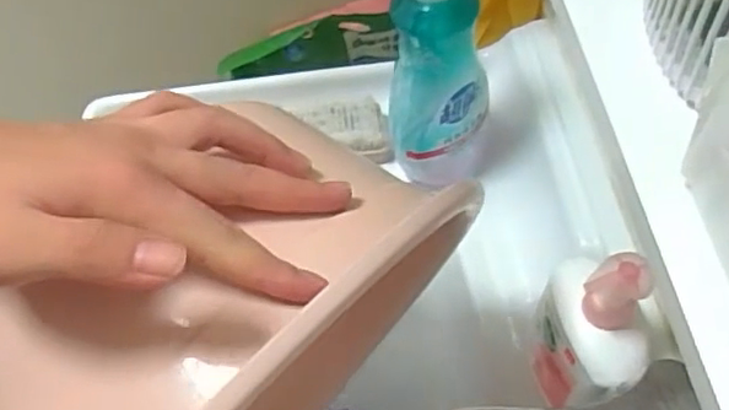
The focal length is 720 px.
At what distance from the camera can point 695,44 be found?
0.271m

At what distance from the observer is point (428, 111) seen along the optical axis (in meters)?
0.603

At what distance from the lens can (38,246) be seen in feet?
0.798

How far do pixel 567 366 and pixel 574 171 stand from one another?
0.196m

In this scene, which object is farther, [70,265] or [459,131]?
[459,131]

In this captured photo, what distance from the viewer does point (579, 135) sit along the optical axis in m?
0.645

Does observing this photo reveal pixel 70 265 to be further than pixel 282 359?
No

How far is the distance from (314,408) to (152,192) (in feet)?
1.164

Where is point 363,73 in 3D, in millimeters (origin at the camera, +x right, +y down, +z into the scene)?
(0, -135, 729)

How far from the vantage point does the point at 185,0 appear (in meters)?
0.998

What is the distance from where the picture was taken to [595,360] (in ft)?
1.609

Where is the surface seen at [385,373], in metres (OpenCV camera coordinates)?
(0.022, 0.170, 0.743)

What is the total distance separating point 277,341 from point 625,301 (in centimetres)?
27.8

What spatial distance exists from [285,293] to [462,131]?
369mm

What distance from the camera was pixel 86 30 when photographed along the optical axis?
1.011 metres

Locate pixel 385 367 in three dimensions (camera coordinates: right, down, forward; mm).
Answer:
(22, 164, 746)

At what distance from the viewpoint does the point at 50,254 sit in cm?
24.2

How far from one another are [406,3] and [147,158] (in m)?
0.293

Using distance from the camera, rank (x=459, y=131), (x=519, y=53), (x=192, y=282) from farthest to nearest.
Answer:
(x=519, y=53) → (x=459, y=131) → (x=192, y=282)

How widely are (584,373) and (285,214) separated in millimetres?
278

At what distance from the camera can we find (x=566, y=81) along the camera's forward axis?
657 mm

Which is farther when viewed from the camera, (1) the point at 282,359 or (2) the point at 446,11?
(2) the point at 446,11

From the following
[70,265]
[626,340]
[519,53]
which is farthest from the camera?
[519,53]
